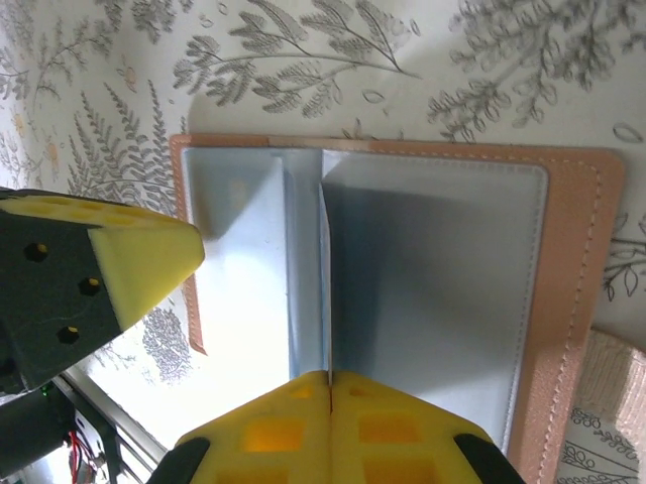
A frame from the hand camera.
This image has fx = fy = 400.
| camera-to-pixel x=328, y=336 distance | 0.13 meters |
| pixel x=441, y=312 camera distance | 0.11 meters |
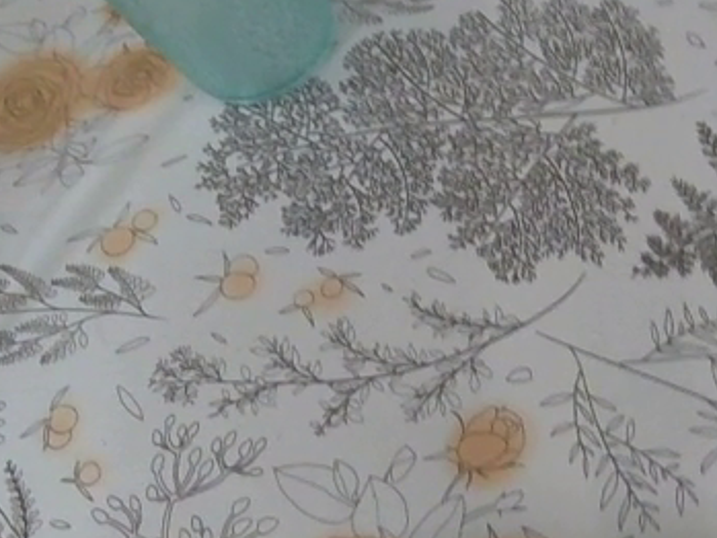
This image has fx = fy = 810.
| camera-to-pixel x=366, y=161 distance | 0.26 meters |
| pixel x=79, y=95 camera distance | 0.31 meters |
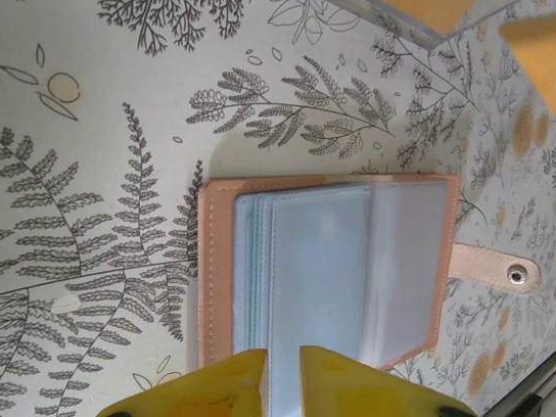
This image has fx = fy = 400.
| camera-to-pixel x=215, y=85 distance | 0.13 meters |
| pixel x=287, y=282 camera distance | 0.15 meters |
